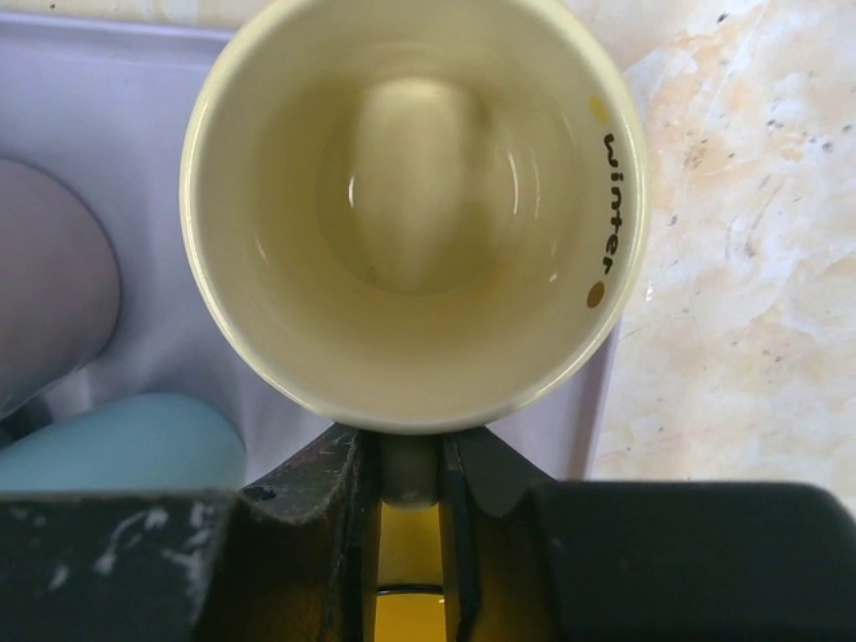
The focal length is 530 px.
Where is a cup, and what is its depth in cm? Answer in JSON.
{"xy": [452, 355], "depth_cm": 12.0}
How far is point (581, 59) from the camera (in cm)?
8.8
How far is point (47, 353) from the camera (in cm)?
15.7
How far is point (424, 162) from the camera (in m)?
0.141
